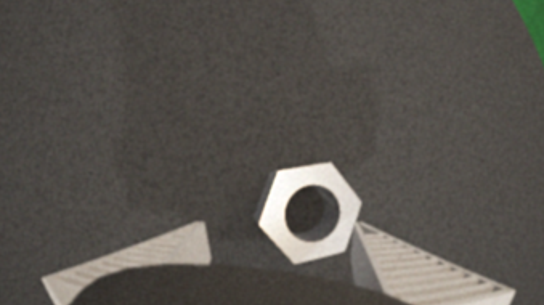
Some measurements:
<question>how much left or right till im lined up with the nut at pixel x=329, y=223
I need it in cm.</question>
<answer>right 2.1</answer>
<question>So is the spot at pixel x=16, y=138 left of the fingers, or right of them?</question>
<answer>left</answer>
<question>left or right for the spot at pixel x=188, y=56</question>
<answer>left</answer>
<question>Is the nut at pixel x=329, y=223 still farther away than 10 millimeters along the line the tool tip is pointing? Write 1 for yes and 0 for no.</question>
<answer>1</answer>
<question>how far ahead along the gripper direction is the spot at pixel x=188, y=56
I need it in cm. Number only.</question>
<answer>4.8</answer>
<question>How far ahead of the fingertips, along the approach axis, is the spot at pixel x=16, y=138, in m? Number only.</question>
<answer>0.009</answer>
